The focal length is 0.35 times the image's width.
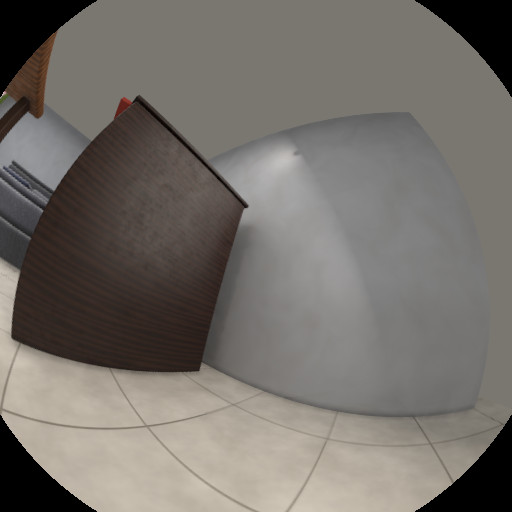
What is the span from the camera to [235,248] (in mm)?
1508

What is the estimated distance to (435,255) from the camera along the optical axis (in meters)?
0.684

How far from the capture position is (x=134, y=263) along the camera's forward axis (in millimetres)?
694

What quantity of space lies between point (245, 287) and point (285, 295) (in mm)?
319

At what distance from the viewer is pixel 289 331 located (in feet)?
3.273

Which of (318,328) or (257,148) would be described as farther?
(257,148)

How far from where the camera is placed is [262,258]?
1.323 metres

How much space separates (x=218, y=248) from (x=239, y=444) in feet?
3.461

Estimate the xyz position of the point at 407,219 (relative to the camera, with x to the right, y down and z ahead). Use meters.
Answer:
(0.964, -0.232, 0.856)

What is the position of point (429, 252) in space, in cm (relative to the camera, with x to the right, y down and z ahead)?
(101.1, -2.0, 71.3)

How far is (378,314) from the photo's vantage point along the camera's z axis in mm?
775

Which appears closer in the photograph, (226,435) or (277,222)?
(226,435)

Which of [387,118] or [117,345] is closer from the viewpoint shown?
[117,345]

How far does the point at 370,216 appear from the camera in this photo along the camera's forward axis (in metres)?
1.009

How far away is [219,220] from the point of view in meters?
1.165

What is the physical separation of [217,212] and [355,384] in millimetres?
1310

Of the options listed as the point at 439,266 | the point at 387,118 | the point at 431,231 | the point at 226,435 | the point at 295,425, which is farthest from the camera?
the point at 387,118

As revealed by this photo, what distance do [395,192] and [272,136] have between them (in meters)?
1.775

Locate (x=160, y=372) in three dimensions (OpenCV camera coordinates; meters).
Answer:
(-0.520, 0.634, 0.749)

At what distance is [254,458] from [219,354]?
917 millimetres

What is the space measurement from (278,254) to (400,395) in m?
1.191

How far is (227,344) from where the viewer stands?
3.822ft

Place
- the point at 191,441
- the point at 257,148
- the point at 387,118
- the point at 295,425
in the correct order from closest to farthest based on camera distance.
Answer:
the point at 191,441
the point at 295,425
the point at 387,118
the point at 257,148
